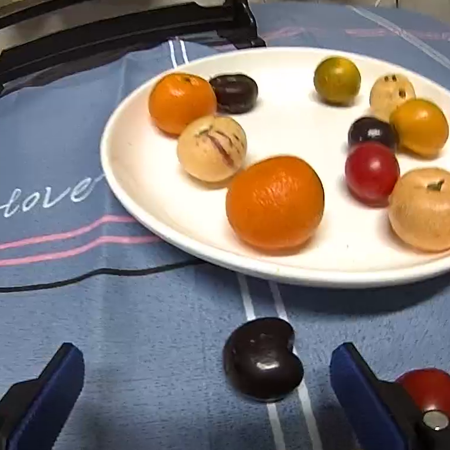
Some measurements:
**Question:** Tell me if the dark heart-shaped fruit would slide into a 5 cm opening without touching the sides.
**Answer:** yes

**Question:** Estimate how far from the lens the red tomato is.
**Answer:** 9.6 cm

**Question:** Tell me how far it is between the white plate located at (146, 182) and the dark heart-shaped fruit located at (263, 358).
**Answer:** 12.1 cm

